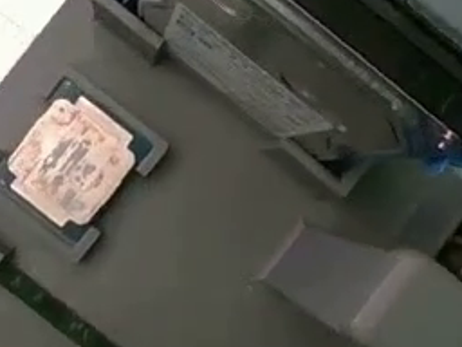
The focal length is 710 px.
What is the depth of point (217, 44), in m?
0.224
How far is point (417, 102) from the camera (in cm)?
16.6
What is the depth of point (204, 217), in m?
0.312
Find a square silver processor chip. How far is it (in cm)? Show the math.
Pixel: (73, 161)
Edges: (34, 208), (107, 116)
Apparent size = √((107 - 34)² + (208 - 116)²) = 117 px
Real size ≈ 4.9 cm
Distance from the camera = focal length · real size / apparent size = 710 · 4.9 / 117 = 29.7 cm
